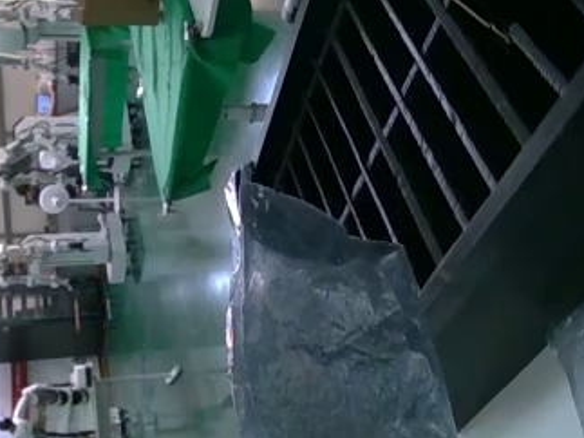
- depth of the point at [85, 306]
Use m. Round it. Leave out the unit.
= 7.84
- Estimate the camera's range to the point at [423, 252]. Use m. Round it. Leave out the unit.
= 0.56
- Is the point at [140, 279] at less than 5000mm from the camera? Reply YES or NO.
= NO
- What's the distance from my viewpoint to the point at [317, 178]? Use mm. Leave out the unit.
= 714
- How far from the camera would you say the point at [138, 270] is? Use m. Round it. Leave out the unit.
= 6.67
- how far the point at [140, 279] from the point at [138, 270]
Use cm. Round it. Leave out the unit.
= 12
